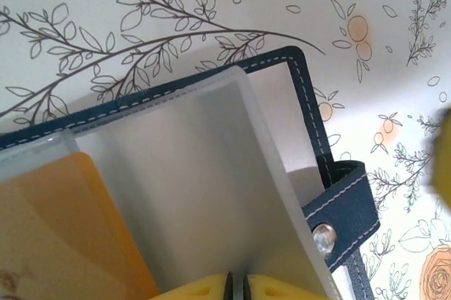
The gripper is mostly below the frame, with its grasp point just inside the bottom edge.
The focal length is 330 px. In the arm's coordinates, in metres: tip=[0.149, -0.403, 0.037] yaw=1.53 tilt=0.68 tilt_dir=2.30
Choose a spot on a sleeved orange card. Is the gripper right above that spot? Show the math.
Sleeved orange card: pixel (51, 263)
Where the gripper would land: (206, 269)
Error right in the picture ~ -0.047 m
Error up in the picture ~ 0.013 m
Picture right, in the arm's axes = (cos(yaw), sin(yaw)) = (cos(1.53), sin(1.53)) = (0.041, 0.999)
Picture up, in the arm's axes = (-sin(yaw), cos(yaw)) = (-0.999, 0.041)
Move = error right * picture right + error up * picture up = -0.047 * (0.041, 0.999) + 0.013 * (-0.999, 0.041) = (-0.015, -0.046) m
Target = tip + move = (0.149, -0.403) + (-0.015, -0.046) = (0.134, -0.449) m
Distance to move = sqrt((-0.015)**2 + (-0.046)**2) = 0.048 m
Lined up (within 0.02 m)? 0.048 >= 0.02, so no
